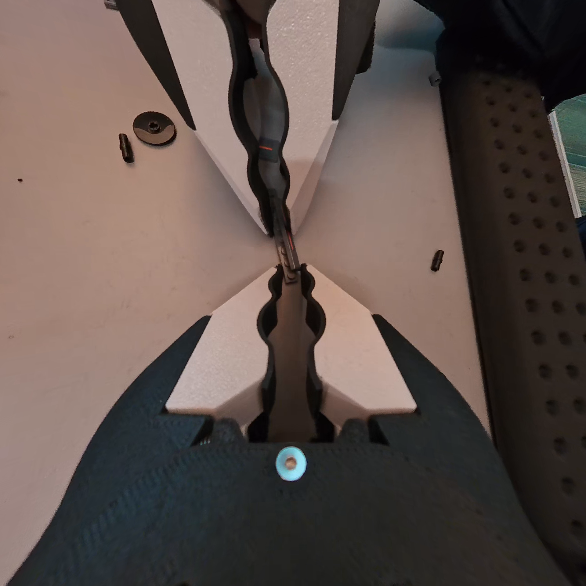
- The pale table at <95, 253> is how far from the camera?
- Around 5.3 in.
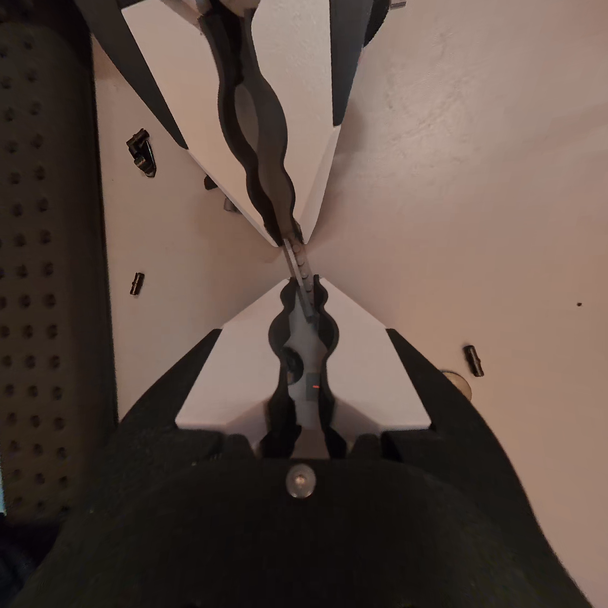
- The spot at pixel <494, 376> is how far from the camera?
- Around 5.3 in.
